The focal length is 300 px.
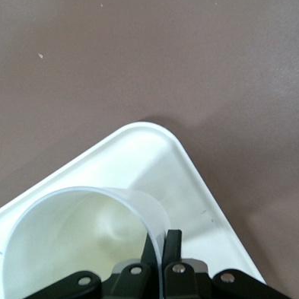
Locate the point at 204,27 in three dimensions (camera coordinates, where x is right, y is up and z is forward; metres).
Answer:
(0.040, 0.089, 0.207)

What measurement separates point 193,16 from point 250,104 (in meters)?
0.077

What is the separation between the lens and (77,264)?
0.186 meters

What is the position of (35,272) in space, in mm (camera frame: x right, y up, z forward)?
(-59, -64, 163)

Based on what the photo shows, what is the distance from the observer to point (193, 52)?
8.33 inches

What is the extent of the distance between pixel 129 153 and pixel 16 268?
10.4 centimetres

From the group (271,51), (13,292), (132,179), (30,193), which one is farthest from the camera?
(30,193)

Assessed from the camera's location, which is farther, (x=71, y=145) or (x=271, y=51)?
(x=71, y=145)

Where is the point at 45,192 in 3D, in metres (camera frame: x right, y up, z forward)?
(-0.085, -0.035, 0.254)

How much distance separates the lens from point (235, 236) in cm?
20.6

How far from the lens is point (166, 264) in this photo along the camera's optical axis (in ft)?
0.413

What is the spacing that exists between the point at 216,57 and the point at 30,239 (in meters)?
0.164

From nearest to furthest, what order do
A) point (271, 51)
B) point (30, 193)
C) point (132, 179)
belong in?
point (271, 51) → point (132, 179) → point (30, 193)

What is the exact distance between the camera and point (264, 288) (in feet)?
0.330

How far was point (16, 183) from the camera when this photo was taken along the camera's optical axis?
0.262m

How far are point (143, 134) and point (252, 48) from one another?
0.328 ft

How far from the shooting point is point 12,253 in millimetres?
154

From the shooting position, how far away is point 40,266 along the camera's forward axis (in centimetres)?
16.6

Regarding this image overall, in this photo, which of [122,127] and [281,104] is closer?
[281,104]

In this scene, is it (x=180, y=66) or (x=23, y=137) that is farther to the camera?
(x=23, y=137)

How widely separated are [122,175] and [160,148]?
3.7 cm

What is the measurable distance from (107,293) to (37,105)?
0.179m

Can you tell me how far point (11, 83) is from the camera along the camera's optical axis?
0.835ft
